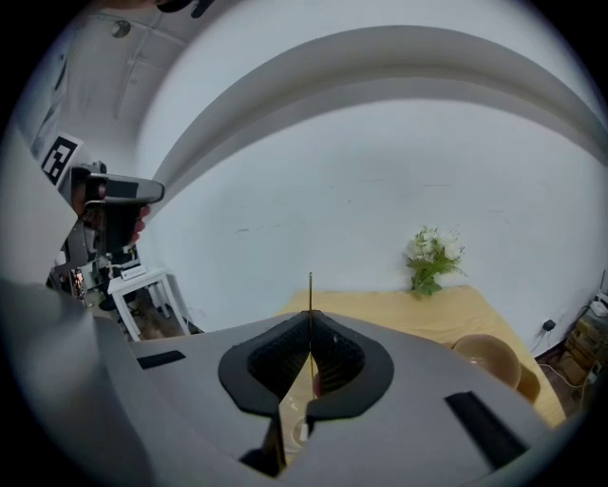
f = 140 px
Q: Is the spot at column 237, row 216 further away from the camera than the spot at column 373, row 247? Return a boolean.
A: True
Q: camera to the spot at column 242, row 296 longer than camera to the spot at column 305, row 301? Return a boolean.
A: True
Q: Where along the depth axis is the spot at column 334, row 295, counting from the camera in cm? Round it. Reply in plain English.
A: The spot at column 334, row 295 is at a depth of 48 centimetres.
